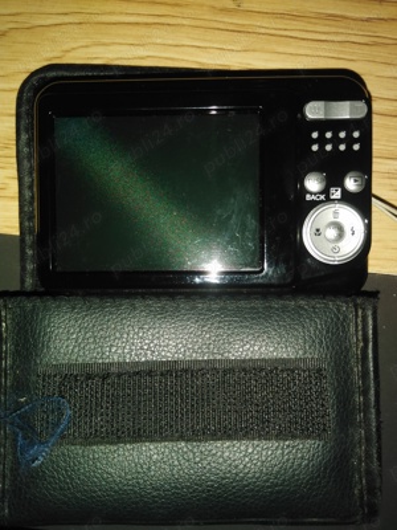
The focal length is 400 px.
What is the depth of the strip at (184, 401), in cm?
10.8
